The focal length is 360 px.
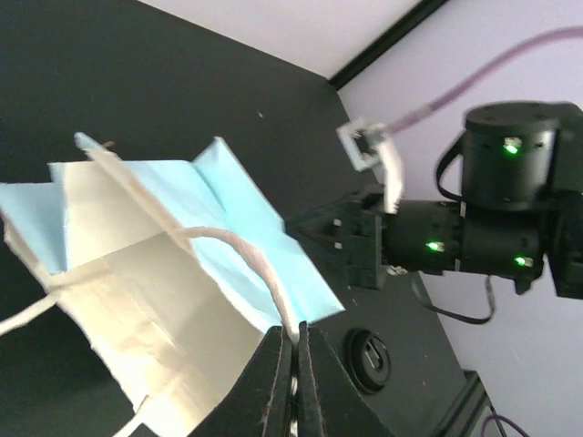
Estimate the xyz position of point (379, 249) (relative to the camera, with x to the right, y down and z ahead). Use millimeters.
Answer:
(66, 22, 271)

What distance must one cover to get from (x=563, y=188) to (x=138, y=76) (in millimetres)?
446

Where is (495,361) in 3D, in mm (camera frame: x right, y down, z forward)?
(409, 286, 714)

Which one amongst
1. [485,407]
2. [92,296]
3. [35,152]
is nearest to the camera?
[92,296]

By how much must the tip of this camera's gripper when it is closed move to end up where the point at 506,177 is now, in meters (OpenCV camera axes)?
(0.137, -0.061, 0.132)

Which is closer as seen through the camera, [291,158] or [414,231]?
[414,231]

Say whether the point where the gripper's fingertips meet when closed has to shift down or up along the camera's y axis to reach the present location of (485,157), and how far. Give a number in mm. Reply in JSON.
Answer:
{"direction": "up", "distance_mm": 73}

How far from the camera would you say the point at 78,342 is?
27.7 centimetres

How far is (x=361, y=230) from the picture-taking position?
28.3 centimetres

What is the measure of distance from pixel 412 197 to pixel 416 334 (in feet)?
1.015

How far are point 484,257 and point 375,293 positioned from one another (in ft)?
1.162

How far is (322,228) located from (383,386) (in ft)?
0.967

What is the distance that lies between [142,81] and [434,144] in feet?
1.931

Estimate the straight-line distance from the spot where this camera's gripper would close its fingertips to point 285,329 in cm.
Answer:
1.1

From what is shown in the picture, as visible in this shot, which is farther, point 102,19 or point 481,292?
point 481,292

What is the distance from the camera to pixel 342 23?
2.332ft

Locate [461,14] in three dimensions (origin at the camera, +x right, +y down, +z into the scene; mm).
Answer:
(341, -417, 713)

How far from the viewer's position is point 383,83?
82.7 cm

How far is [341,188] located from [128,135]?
0.384 m

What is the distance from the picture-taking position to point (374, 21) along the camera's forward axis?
2.426 feet

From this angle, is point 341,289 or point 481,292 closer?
point 341,289

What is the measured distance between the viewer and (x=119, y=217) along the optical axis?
222 millimetres

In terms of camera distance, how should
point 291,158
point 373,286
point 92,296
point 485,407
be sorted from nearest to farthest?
point 92,296, point 373,286, point 291,158, point 485,407

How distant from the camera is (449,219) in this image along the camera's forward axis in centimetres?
26.9

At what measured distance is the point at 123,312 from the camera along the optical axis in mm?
226

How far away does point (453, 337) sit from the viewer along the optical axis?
761 millimetres

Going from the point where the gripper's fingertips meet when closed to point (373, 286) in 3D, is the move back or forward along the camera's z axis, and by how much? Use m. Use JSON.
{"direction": "forward", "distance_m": 0.177}
